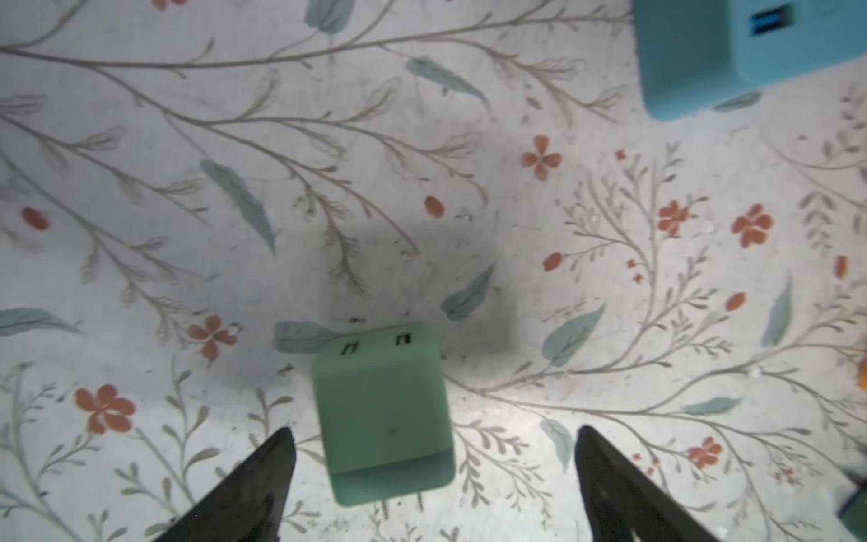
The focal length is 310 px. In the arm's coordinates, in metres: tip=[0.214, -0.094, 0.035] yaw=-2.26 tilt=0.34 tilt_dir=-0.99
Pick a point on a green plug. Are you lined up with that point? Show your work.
Green plug: at (382, 412)
Where the gripper would land: (431, 447)
Offset right in the picture ≈ -0.015 m
Offset up in the picture ≈ 0.011 m
Picture right, in the arm's axes = (cos(yaw), sin(yaw)) = (cos(-2.26), sin(-2.26)) = (-0.636, -0.772)
Picture up, in the arm's axes = (-sin(yaw), cos(yaw)) = (0.772, -0.636)
Move = offset right · picture right + offset up · picture up = -0.015 · (-0.636, -0.772) + 0.011 · (0.772, -0.636) = (0.018, 0.005) m
New position = tip + move = (0.214, -0.094) + (0.018, 0.005) = (0.232, -0.089) m
Length of the move = √(0.018² + 0.005²) = 0.019 m
Lined up (within 0.02 m)? 0.019 < 0.02, so yes
